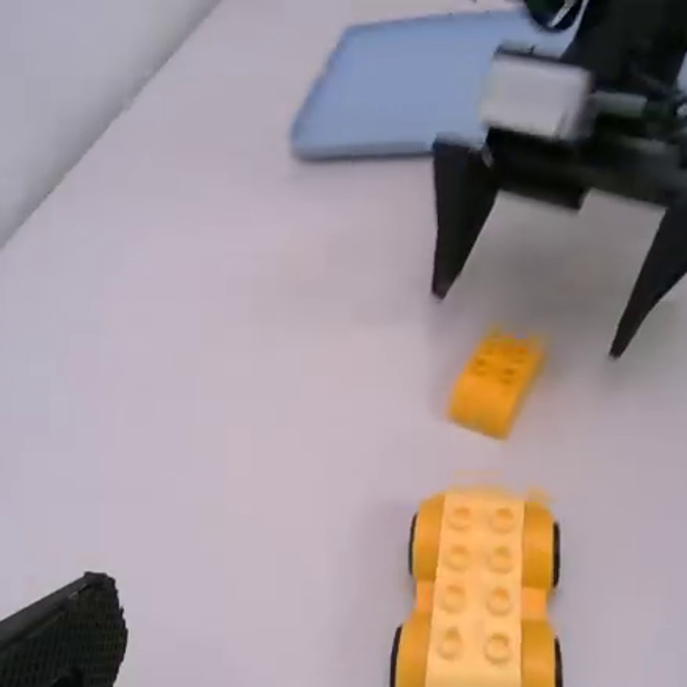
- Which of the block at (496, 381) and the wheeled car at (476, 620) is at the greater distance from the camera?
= block
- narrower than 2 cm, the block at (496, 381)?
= no
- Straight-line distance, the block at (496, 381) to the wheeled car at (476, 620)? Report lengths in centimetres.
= 12.7
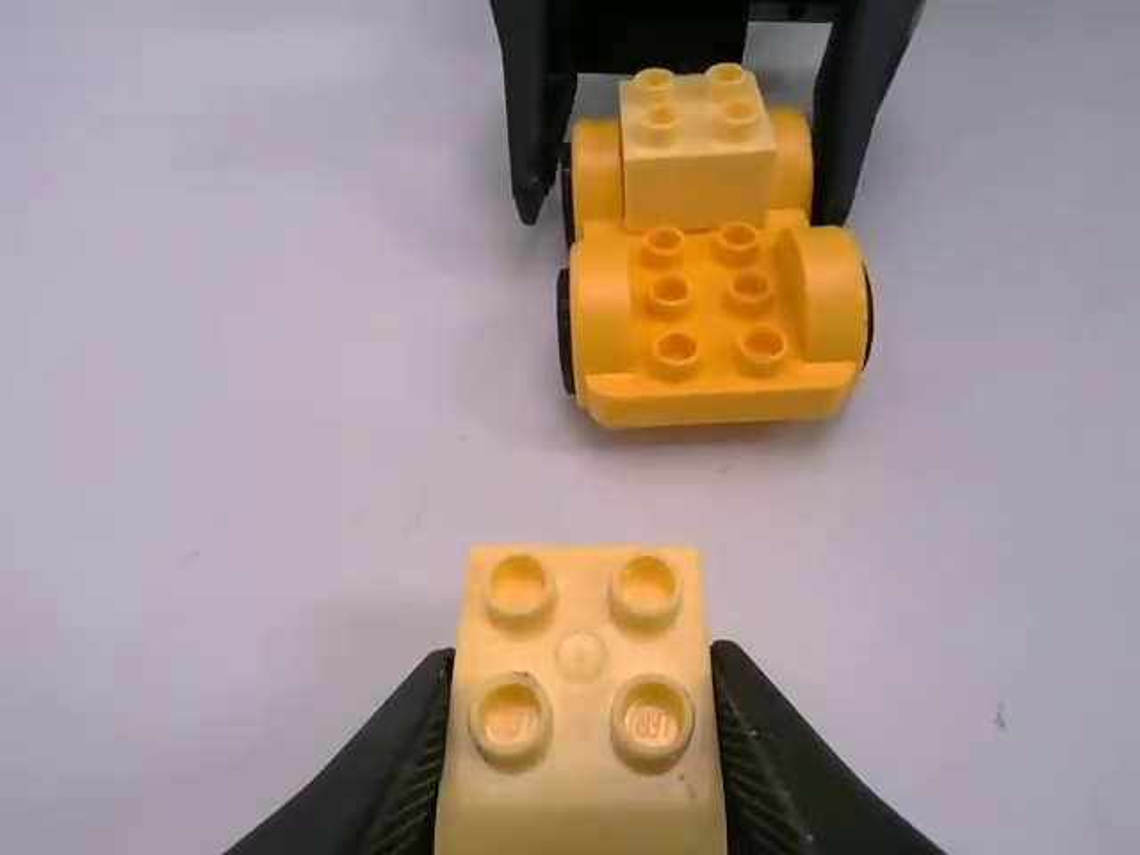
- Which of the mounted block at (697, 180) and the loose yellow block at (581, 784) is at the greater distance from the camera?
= mounted block
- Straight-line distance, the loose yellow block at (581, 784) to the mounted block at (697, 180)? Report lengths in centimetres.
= 11.5
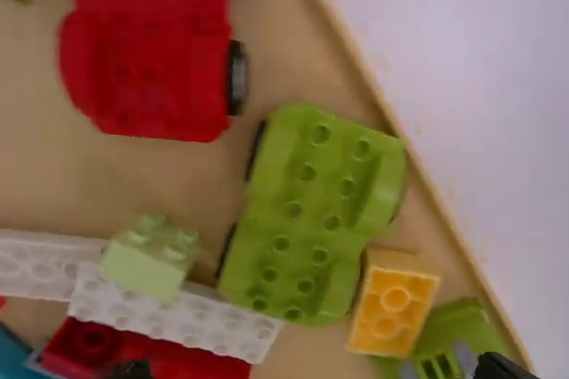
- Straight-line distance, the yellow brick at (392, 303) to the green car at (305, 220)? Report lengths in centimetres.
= 5.8
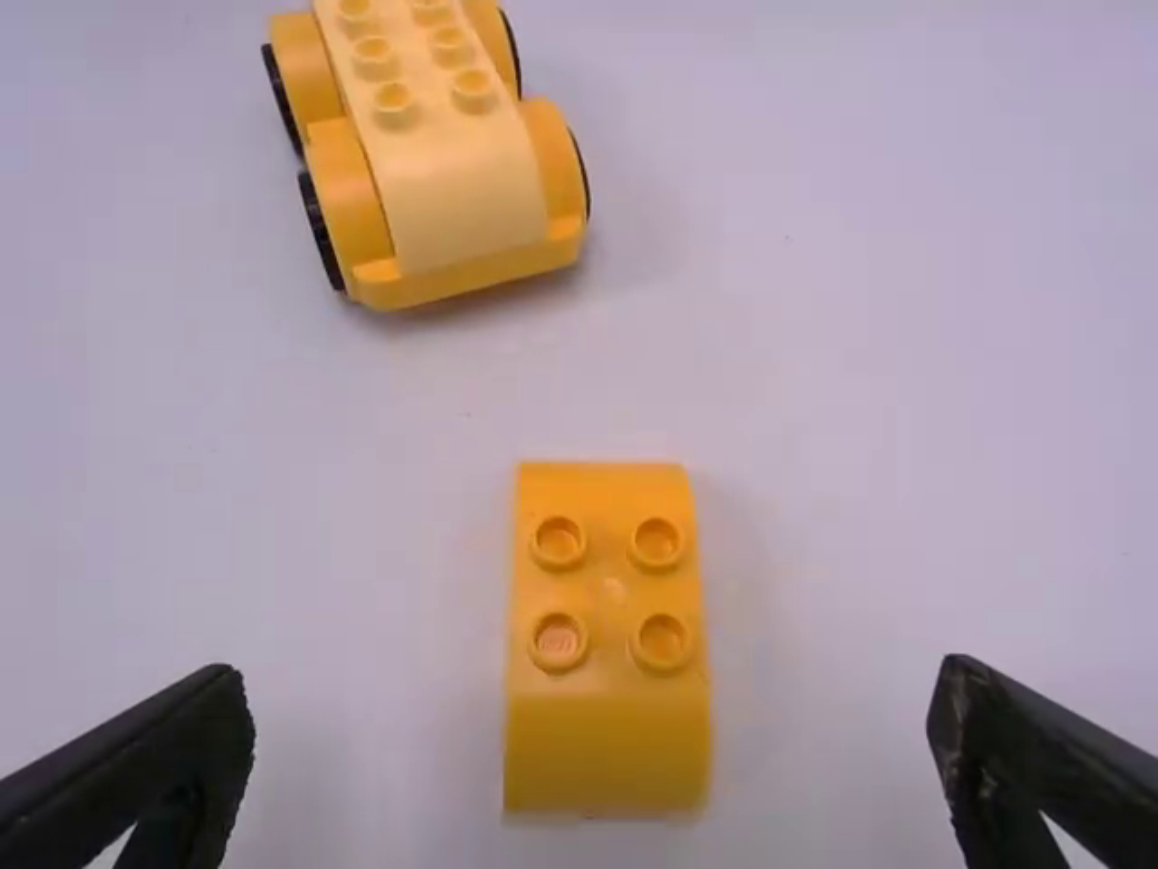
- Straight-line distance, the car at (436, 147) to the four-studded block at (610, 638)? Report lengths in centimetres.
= 9.8
